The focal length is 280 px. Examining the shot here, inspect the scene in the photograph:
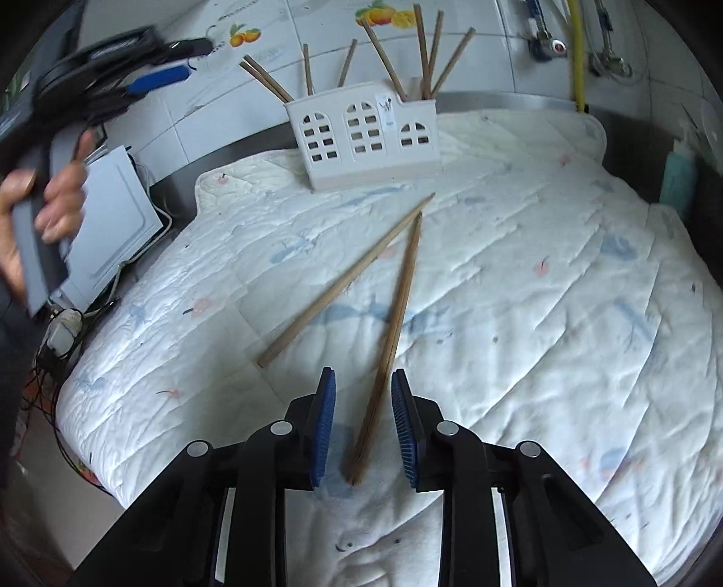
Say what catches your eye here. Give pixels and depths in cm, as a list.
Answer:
- quilt (542,280): 16.2 cm
- holder (366,135): 30.5 cm

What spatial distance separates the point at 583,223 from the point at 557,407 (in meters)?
0.201

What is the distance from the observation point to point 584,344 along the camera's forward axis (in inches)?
4.71

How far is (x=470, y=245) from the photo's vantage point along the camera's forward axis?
0.208m

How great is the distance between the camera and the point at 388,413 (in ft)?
0.415

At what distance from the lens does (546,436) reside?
0.095 metres

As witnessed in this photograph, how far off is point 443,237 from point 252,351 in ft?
0.572

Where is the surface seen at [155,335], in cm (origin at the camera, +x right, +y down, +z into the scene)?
(-20.4, 2.8, 22.1)

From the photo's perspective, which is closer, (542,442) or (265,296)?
(542,442)

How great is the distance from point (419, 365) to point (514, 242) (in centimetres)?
13.8

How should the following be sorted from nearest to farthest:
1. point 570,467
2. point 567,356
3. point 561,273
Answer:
point 570,467, point 567,356, point 561,273

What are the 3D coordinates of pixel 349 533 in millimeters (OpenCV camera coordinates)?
(-5, 95, 88)

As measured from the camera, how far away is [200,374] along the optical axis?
174mm

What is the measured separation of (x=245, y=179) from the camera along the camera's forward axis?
45.5cm

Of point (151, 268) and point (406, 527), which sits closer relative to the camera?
point (406, 527)

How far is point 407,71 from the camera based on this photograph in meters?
0.313

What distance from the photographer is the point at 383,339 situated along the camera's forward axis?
161 mm

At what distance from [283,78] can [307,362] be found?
47.1 centimetres
